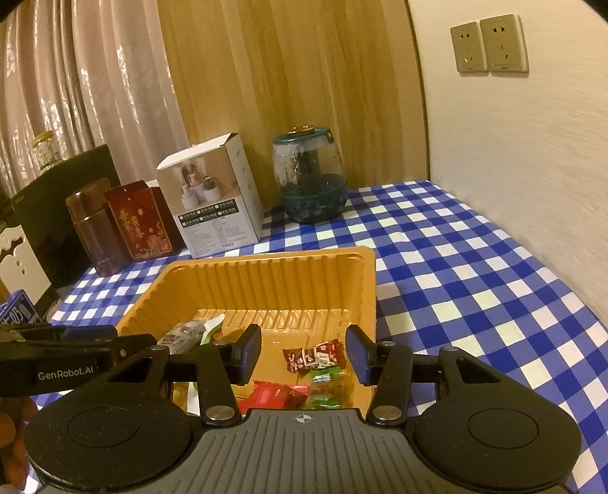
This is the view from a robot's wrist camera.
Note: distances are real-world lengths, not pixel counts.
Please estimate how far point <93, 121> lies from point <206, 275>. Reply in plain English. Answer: Measured in 3D, the distance from point <93, 121> to point <206, 275> is 146.9 cm.
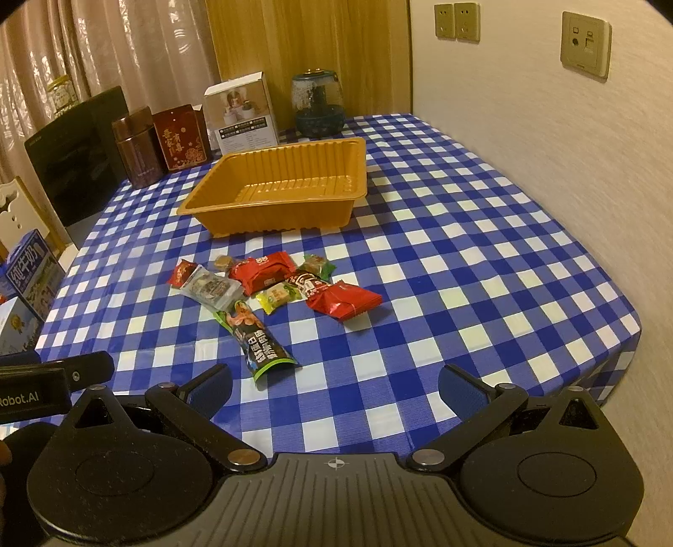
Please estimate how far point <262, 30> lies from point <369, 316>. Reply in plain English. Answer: Measured in 3D, the distance from point <262, 30> to point <369, 316> is 73.2 cm.
